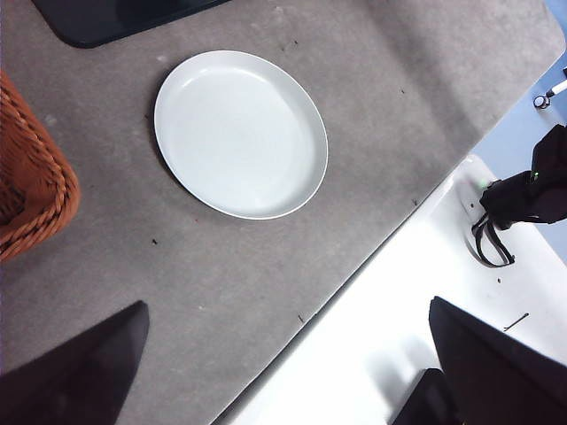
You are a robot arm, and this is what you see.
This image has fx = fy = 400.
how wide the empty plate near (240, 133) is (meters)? around 0.189 m
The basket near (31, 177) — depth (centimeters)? around 29.6 cm
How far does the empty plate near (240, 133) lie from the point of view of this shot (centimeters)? around 42.6 cm
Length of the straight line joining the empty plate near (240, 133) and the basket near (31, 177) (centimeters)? around 19.7 cm
